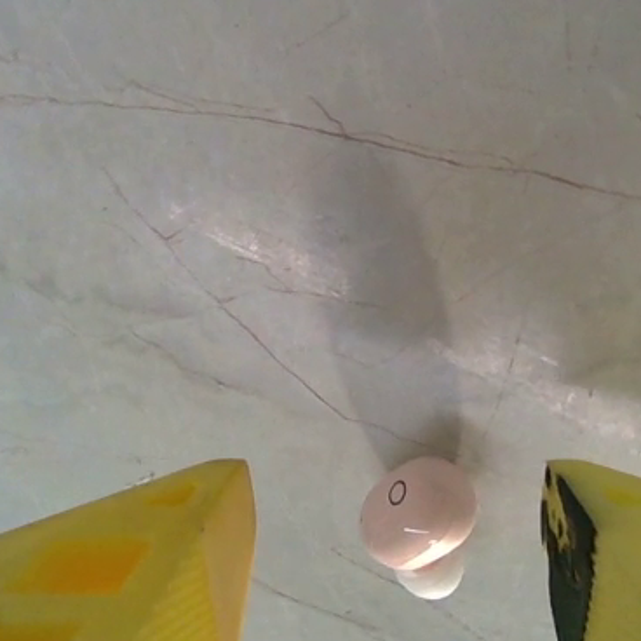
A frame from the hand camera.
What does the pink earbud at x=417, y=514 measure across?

1.9cm

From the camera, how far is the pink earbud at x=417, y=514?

11.5cm

